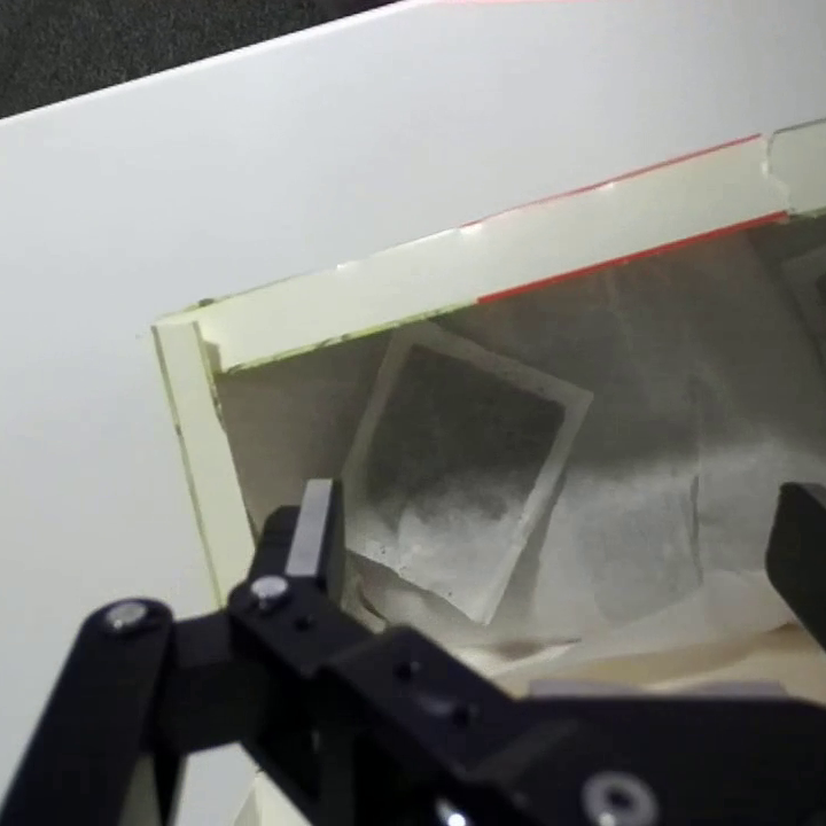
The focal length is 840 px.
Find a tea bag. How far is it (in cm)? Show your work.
Position in the image: (468, 426)
Endpoints: (402, 581), (499, 355)
Apparent size = √((499 - 402)² + (581 - 355)²) = 246 px
Real size ≈ 7.4 cm
Distance = focal length · real size / apparent size = 840 · 7.4 / 246 = 25.3 cm
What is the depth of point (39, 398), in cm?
37.8
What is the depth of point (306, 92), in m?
0.332
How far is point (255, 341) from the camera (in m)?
0.212
